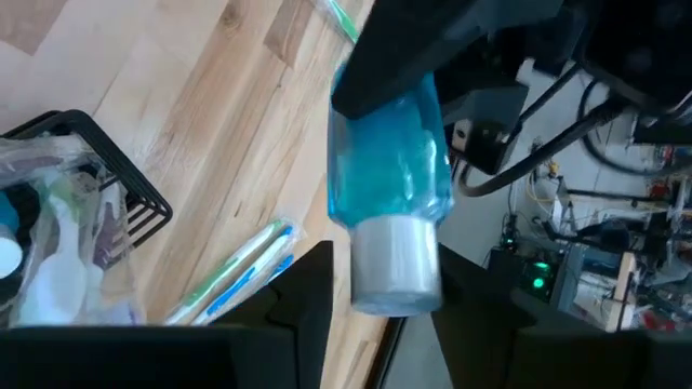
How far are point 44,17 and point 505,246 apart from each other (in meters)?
3.220

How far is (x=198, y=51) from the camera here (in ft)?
0.978

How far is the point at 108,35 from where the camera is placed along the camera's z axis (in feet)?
0.832

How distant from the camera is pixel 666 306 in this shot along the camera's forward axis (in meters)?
2.691

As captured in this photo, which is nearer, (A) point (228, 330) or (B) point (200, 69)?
(A) point (228, 330)

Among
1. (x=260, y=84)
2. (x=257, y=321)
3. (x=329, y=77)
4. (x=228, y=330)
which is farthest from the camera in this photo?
(x=329, y=77)

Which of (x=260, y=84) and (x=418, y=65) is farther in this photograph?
(x=260, y=84)

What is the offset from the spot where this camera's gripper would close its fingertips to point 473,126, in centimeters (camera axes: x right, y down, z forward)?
(6.1, -5.7, 8.7)

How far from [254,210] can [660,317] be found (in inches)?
140.00

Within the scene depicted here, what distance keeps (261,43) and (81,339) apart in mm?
345

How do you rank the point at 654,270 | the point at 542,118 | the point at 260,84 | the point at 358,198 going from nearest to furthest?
1. the point at 358,198
2. the point at 260,84
3. the point at 654,270
4. the point at 542,118

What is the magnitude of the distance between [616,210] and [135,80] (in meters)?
4.054

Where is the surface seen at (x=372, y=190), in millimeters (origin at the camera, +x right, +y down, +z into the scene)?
(7, -1, 94)

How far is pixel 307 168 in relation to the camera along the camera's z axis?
1.296 feet

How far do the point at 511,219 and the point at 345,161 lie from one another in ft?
10.915

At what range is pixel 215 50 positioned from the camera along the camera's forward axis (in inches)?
12.12

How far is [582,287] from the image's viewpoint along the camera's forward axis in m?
2.858

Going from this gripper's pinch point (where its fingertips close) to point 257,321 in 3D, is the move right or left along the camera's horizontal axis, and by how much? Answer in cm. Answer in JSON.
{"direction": "left", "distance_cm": 2.6}

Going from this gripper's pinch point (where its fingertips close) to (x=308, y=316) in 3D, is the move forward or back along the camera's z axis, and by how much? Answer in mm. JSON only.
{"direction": "back", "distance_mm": 39}

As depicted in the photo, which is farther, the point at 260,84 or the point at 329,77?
the point at 329,77

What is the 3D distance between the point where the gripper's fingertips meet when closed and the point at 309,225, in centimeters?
30.4

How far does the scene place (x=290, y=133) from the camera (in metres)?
0.373

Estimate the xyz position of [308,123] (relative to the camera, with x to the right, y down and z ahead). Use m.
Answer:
(-0.041, -0.079, 0.388)

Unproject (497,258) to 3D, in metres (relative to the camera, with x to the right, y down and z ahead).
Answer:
(1.257, 0.524, 2.888)

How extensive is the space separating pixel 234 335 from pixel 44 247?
0.124 m

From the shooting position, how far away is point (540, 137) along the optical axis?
3.281 meters

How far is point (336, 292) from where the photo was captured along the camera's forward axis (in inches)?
17.87
